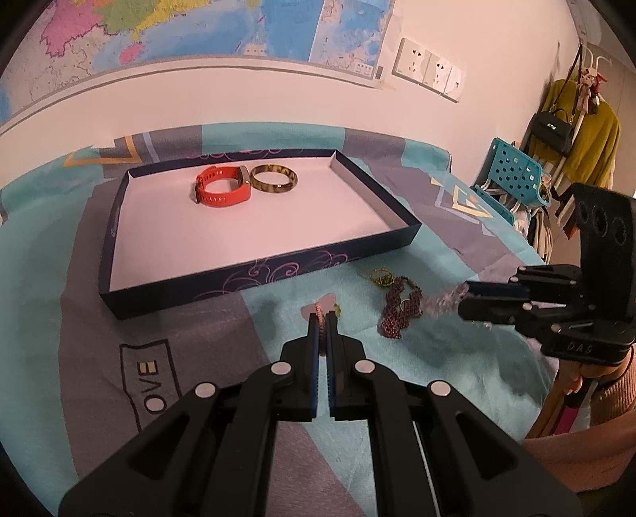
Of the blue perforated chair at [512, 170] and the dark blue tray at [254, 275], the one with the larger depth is the blue perforated chair.
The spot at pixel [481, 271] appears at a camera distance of 27.0cm.
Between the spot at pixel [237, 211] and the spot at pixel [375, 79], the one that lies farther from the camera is the spot at pixel [375, 79].
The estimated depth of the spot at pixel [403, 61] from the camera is 35.0cm.
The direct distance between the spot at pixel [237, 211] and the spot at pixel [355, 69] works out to 34.1cm.
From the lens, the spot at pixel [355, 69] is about 34.0cm away.
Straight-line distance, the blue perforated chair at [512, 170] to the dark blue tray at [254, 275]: 94.4cm.
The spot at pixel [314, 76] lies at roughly 32.7cm from the camera.
